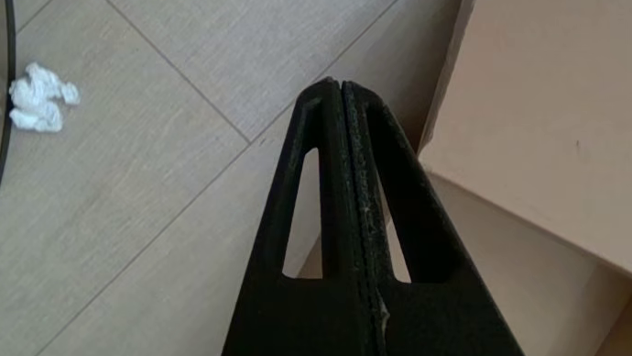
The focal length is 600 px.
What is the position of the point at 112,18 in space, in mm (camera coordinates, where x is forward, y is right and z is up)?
(508, -183, 142)

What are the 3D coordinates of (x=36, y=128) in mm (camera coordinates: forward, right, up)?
(511, -250, 44)

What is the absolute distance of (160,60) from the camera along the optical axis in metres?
0.52

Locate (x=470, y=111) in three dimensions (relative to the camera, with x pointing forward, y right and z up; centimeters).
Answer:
(45.7, 11.7, 5.2)

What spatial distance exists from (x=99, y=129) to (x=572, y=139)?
407mm

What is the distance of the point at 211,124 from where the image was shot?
21.26 inches

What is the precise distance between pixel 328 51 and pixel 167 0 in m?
0.15

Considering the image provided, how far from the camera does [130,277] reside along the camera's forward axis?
0.55 meters

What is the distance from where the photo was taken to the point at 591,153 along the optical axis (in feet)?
1.63

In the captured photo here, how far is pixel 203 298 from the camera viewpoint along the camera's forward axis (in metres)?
0.57

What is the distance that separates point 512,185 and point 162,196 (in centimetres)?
30.4

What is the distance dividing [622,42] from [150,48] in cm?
42.2

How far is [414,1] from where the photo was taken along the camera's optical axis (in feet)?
1.80

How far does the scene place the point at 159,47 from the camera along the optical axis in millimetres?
520

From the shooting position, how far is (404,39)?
55.6 centimetres

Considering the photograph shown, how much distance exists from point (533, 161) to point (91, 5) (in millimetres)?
397

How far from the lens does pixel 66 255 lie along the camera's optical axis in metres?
0.54

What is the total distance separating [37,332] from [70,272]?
0.213 ft
